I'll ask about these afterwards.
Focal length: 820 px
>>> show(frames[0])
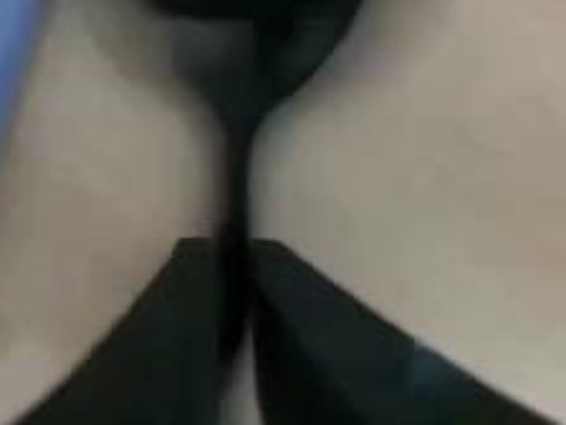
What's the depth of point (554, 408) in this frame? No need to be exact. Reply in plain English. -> Around 12 centimetres.
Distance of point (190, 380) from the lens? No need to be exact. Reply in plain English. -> Point (190, 380) sits about 7 centimetres away.
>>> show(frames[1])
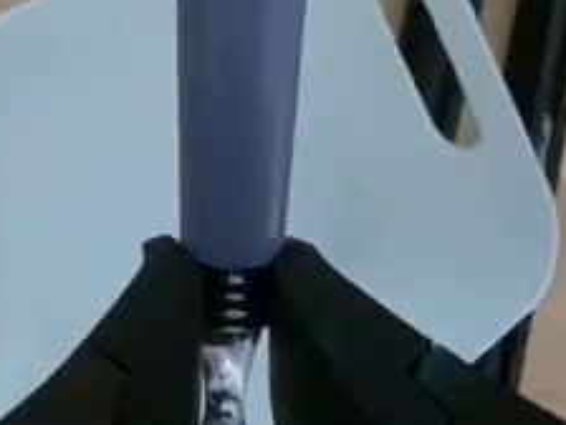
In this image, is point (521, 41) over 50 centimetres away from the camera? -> no
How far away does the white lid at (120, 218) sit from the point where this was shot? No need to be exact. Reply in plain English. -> I'd estimate 25 centimetres.
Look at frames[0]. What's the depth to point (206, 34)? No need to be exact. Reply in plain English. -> 10 centimetres or so.
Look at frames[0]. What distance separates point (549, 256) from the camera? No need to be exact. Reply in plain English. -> I'd say 11 centimetres.
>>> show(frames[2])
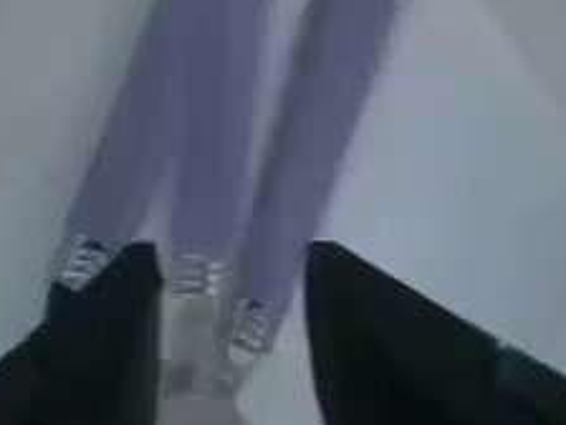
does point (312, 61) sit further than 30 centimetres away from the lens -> no
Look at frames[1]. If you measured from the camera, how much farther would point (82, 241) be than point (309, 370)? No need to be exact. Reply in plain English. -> 16 centimetres farther.
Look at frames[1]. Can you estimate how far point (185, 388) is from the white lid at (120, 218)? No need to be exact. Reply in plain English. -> Around 19 centimetres.
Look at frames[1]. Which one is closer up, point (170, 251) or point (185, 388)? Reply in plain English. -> Point (185, 388), I think.
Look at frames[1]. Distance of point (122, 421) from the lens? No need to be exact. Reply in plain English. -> About 6 centimetres from the camera.
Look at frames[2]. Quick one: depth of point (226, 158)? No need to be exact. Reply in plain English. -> That's 17 centimetres.
